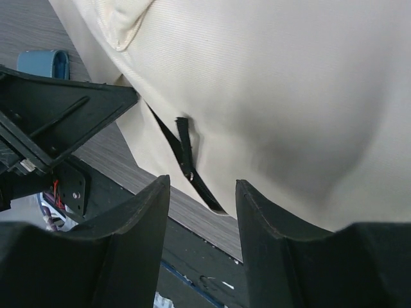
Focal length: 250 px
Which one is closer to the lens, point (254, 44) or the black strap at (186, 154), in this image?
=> point (254, 44)
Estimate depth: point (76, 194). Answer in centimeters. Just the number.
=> 35.9
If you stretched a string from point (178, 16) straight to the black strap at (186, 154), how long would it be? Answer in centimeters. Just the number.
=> 9.1
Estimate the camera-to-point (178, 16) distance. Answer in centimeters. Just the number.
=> 13.3
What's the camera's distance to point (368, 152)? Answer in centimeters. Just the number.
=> 11.8
